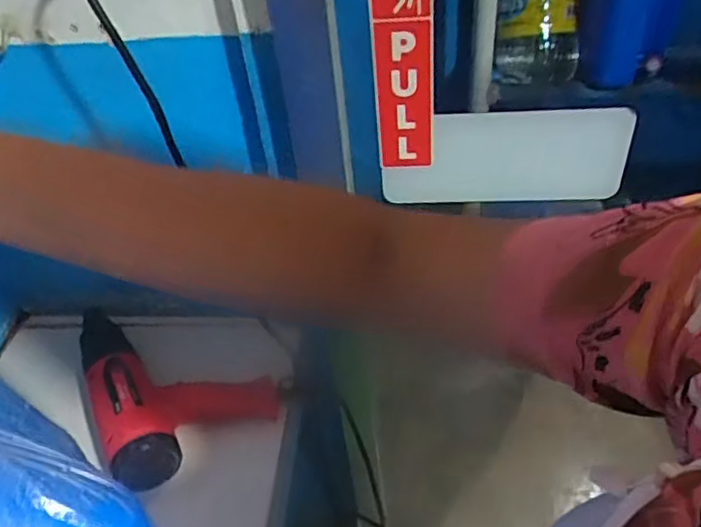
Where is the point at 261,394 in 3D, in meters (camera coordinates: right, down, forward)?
(-0.105, 0.154, 0.725)

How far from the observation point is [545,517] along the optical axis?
1382mm

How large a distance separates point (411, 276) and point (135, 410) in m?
0.421

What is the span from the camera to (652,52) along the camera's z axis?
144.0 centimetres

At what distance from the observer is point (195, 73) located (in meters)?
0.586

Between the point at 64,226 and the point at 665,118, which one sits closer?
the point at 64,226

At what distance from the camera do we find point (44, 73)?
60.7 centimetres

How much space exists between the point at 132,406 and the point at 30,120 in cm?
32.4

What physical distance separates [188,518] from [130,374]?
0.171 m

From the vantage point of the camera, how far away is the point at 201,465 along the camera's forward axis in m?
0.668

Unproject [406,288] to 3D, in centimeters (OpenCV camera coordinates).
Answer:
(3.3, 1.5, 36.7)

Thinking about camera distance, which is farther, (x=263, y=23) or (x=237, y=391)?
(x=237, y=391)

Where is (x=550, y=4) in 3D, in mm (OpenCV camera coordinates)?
(481, -622, 1482)

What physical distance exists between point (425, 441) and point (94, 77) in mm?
1174

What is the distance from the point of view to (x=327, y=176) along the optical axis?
64.4 centimetres

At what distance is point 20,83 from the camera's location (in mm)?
618

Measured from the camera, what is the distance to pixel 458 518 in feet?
4.561

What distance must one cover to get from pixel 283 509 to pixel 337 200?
0.436m

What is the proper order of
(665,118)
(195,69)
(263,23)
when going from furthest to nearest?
(665,118) → (195,69) → (263,23)

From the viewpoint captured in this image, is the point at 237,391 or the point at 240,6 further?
the point at 237,391

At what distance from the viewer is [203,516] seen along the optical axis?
632mm

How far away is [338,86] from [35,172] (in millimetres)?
318

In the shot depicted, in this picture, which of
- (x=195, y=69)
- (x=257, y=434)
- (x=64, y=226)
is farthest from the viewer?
(x=257, y=434)
